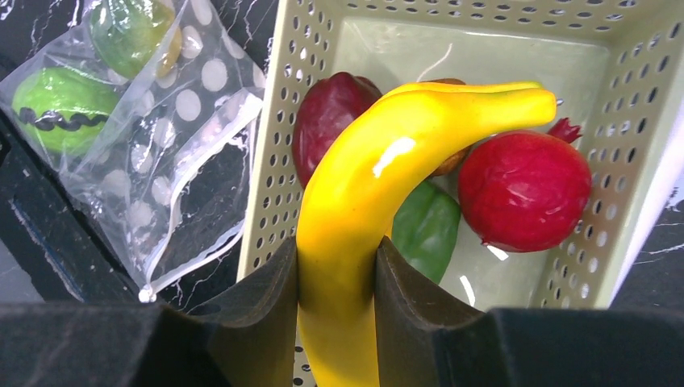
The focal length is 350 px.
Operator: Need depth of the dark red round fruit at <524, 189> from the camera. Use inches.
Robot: 7.4 in from the camera.
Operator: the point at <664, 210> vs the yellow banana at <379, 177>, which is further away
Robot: The point at <664, 210> lies farther out.
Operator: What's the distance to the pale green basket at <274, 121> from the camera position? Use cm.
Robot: Depth: 22.6 cm.
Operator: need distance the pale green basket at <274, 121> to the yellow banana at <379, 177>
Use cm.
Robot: Close to 13.4 cm.
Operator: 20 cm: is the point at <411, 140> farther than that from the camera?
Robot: No.
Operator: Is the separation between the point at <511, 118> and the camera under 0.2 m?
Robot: Yes.
